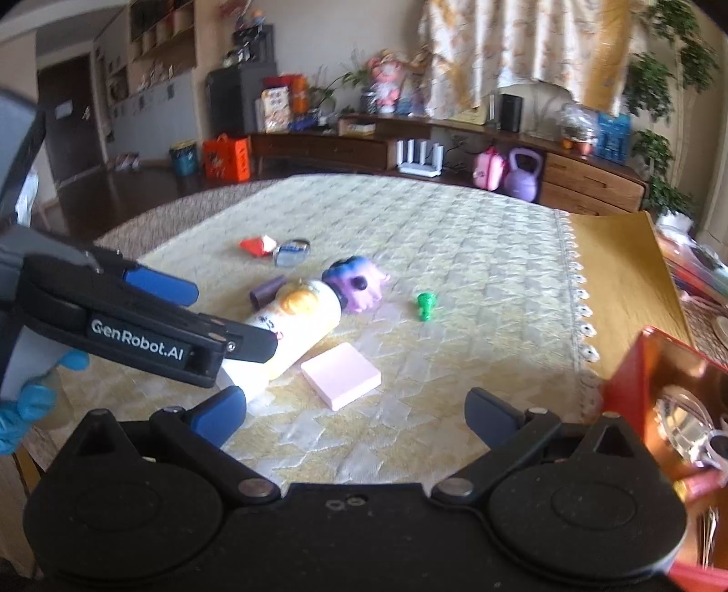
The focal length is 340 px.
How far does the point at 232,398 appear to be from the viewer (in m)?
0.111

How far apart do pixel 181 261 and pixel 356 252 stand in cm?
22.0

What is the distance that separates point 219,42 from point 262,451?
3270 mm

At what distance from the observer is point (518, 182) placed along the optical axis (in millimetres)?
1411

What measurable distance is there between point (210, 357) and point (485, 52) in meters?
1.909

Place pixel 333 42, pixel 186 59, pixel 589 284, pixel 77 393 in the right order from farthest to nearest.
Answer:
pixel 186 59 → pixel 333 42 → pixel 589 284 → pixel 77 393

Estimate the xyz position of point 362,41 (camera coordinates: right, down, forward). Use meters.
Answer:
(0.032, -1.706, 1.651)

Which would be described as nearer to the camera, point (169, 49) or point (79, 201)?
point (169, 49)

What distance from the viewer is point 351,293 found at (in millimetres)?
270

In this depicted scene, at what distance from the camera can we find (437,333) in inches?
11.02

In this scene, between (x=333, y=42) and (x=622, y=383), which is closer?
(x=622, y=383)

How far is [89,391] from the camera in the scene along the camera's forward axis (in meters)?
0.216

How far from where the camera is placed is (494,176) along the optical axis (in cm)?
147.9

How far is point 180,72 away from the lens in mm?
2277

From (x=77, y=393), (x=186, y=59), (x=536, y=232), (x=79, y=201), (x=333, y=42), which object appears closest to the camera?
(x=77, y=393)

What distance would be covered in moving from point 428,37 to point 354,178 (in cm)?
143.1

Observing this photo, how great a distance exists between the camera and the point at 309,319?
0.239 meters

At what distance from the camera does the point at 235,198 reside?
57.0 centimetres

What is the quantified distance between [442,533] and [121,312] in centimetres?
10.5

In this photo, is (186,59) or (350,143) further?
(186,59)

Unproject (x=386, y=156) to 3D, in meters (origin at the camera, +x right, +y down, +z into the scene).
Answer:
(0.158, -0.848, 1.737)

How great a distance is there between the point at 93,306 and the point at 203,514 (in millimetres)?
76

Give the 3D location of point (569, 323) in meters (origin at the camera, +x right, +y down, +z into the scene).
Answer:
(0.207, 0.013, 0.286)
